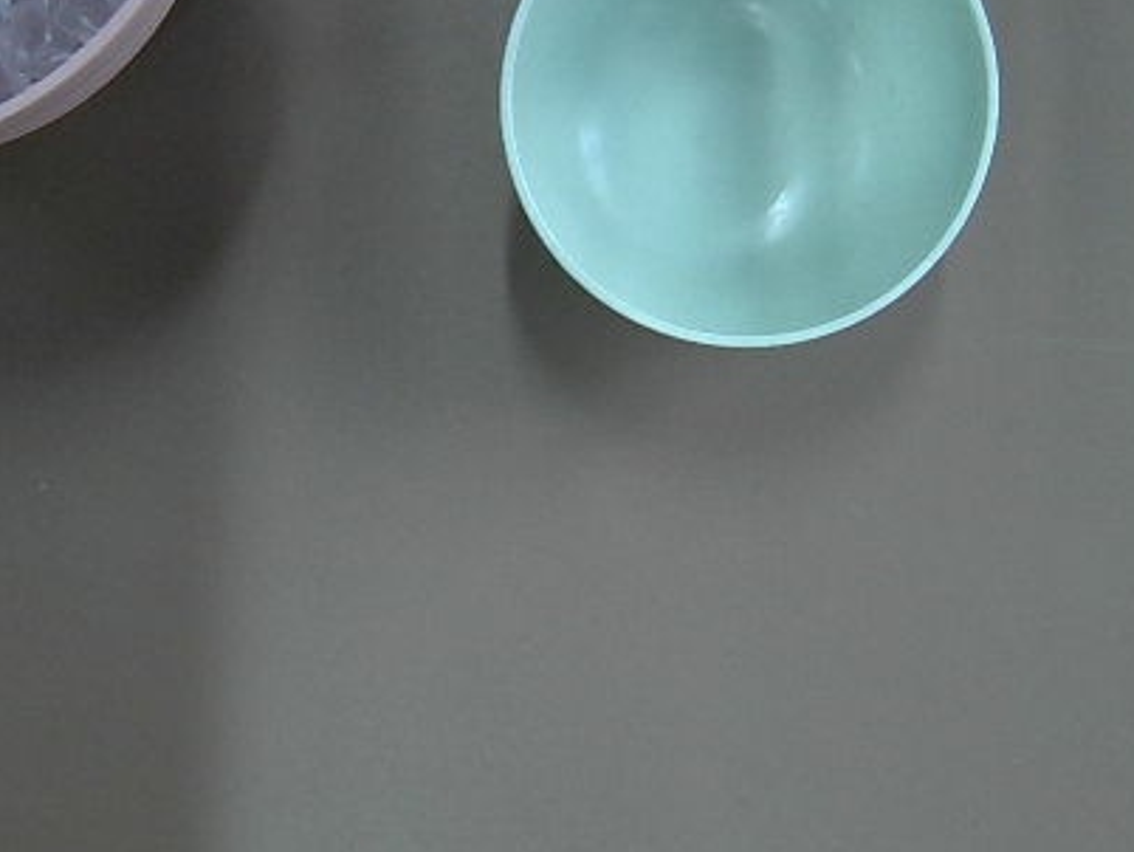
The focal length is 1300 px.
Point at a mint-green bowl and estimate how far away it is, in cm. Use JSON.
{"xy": [751, 94], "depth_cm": 40.3}
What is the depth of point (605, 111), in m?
0.400
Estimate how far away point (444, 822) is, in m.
0.416
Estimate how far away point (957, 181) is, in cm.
36.1
